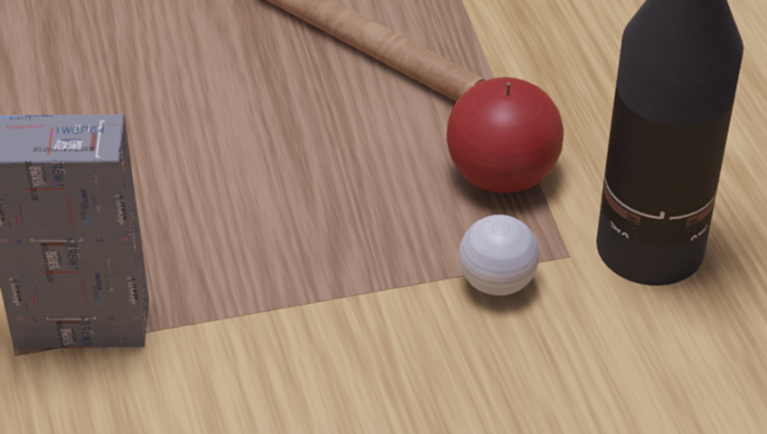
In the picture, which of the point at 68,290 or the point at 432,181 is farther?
the point at 432,181

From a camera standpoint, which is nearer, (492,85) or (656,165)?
(656,165)

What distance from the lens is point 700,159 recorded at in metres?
1.174

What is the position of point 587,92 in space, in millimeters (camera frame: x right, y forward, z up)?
(155, 1392, 94)

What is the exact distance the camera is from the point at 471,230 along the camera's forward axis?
4.032 feet

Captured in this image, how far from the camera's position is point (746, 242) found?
1285mm

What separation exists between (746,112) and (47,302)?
0.543 meters

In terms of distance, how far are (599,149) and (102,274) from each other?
394 mm

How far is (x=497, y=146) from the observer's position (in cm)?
126.3

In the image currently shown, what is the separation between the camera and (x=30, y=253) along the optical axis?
3.766ft

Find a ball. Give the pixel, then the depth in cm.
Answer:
[498,255], 121.1 cm

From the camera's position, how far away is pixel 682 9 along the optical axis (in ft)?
3.625

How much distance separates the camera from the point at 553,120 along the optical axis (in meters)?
1.278

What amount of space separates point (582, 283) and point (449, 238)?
0.326 ft

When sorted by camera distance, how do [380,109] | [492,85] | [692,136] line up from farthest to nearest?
[380,109]
[492,85]
[692,136]

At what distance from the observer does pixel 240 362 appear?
120.9 cm

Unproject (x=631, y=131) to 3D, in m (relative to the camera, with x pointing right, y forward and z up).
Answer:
(0.158, 1.169, 0.054)

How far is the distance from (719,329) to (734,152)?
17.3cm
